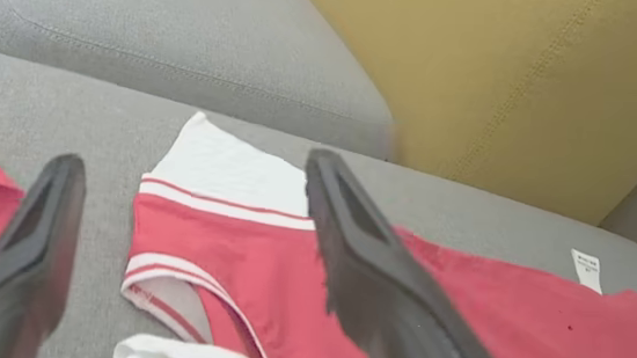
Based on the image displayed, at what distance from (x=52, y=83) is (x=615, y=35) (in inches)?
24.61

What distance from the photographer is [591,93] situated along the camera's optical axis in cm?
74.9

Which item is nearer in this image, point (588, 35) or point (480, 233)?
point (480, 233)

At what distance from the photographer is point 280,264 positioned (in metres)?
0.340

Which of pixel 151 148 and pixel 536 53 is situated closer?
pixel 151 148

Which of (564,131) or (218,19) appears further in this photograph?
(564,131)

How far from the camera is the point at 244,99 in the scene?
665 millimetres

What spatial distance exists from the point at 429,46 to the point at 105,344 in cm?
71.7

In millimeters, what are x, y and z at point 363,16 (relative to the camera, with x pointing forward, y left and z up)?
(1022, -79, 288)

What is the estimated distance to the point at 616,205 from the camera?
94.6 cm

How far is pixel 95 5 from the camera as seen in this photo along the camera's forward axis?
598mm

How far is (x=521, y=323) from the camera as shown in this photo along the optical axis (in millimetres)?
417

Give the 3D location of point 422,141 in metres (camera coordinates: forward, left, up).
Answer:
(0.839, -0.141, 0.054)

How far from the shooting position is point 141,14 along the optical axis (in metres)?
0.629

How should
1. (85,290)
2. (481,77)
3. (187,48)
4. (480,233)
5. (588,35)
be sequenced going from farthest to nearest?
(481,77) > (588,35) > (187,48) > (480,233) > (85,290)

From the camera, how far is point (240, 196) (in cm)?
38.0

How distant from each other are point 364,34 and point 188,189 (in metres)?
0.727

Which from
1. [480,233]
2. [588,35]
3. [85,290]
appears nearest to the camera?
[85,290]

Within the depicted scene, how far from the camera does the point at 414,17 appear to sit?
0.904 meters

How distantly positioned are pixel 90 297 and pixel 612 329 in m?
0.368

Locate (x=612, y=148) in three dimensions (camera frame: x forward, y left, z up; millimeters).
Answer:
(822, -373, 42)

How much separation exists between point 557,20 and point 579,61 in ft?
0.180

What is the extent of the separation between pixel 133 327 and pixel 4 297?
0.667ft
